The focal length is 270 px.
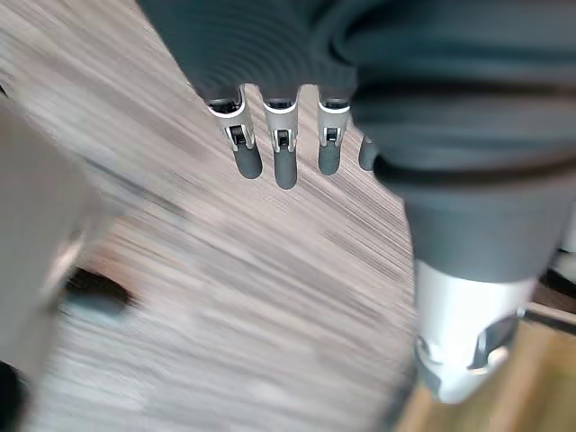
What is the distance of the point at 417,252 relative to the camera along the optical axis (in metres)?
0.07

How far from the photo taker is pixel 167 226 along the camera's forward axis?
51.7cm

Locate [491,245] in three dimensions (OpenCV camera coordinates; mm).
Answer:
(41, 4, 57)

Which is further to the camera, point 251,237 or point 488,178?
point 251,237

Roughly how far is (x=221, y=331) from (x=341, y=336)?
317 mm

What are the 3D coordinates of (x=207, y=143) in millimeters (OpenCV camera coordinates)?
(-171, -157, 526)

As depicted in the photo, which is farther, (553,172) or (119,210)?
(119,210)

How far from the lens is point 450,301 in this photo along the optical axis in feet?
0.23

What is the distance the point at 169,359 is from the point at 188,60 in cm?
61.3

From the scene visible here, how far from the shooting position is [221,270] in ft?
1.87

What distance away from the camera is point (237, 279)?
0.59 m

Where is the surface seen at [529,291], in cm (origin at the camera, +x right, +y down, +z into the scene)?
(5.4, 1.5, 6.2)

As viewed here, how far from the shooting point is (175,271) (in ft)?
1.75

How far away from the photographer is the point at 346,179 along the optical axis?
665 millimetres

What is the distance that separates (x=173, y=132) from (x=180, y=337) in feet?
1.32

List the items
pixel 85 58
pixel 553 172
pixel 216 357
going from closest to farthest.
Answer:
pixel 553 172, pixel 85 58, pixel 216 357

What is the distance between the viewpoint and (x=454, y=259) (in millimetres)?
63

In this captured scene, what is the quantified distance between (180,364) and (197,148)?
0.44m

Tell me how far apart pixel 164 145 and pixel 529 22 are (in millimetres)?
545

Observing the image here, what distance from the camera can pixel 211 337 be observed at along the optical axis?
57.9 cm

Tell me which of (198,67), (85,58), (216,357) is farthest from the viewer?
(216,357)

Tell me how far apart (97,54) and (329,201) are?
50.9cm

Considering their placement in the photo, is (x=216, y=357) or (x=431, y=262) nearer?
(x=431, y=262)
